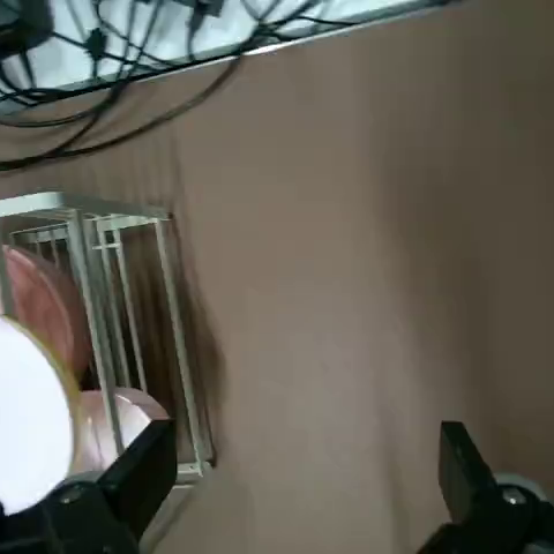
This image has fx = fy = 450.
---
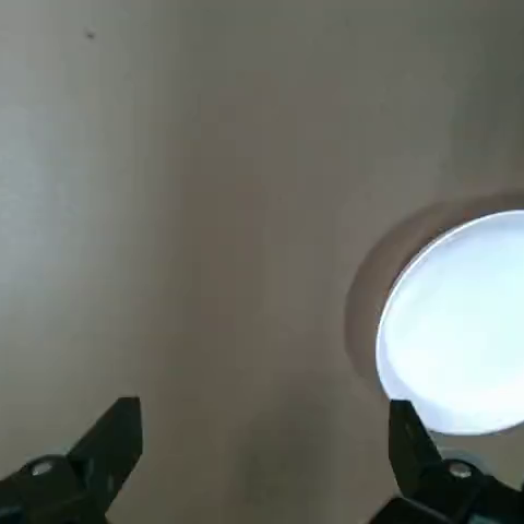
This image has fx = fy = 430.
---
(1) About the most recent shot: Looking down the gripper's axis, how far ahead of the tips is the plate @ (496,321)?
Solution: Around 178 mm forward.
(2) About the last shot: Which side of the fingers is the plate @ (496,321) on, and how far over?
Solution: For the plate @ (496,321): 167 mm right.
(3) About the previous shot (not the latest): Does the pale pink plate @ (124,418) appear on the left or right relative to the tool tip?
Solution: Left, I think.
